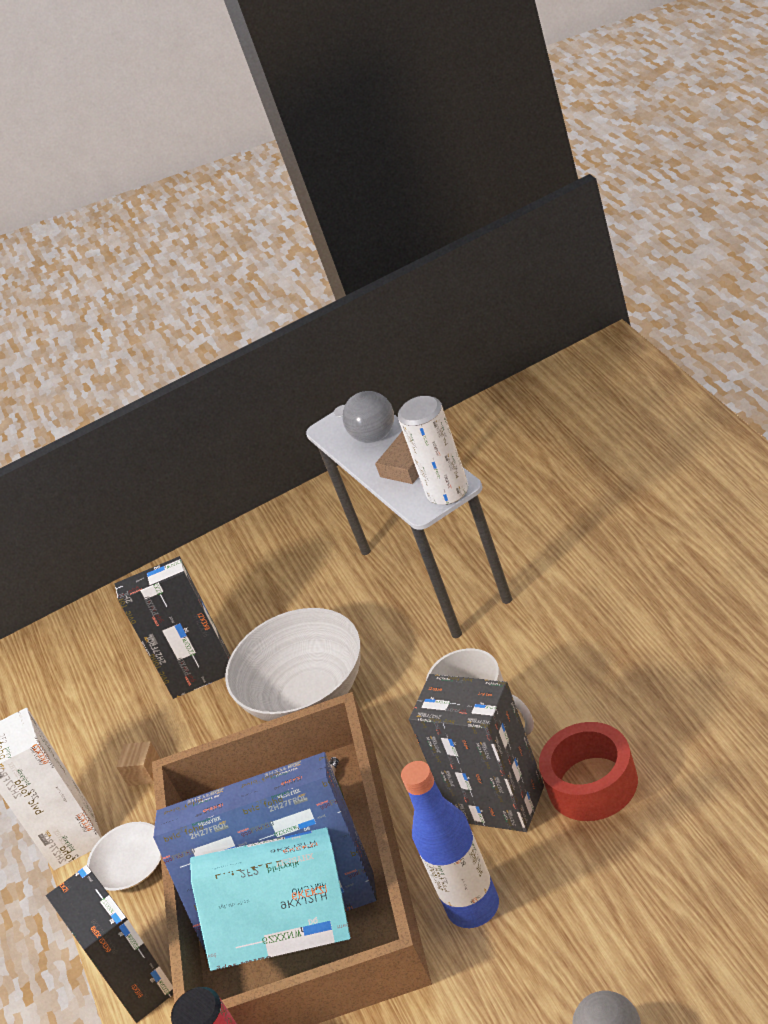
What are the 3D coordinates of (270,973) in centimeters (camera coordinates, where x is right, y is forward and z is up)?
(-12.5, 177.3, -50.8)

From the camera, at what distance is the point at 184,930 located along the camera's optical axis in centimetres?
178.8

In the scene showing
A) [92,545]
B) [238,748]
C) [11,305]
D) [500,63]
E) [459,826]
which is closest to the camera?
[459,826]

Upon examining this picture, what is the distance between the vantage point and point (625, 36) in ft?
15.245

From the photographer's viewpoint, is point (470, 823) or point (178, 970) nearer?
point (178, 970)

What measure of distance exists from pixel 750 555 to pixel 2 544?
1027mm

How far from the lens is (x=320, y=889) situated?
1687 millimetres

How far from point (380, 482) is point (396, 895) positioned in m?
0.538

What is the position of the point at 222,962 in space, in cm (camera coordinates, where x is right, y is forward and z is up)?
(-16.9, 168.6, -47.1)

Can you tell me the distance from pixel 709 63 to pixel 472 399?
2.323m

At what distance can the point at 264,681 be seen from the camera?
2.101 metres

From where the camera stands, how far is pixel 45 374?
4.177 metres

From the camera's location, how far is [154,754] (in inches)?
80.86

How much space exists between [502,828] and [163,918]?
0.411 meters

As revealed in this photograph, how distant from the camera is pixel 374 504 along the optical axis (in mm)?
2333

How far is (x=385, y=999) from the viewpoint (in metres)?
1.708

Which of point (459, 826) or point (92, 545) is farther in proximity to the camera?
point (92, 545)
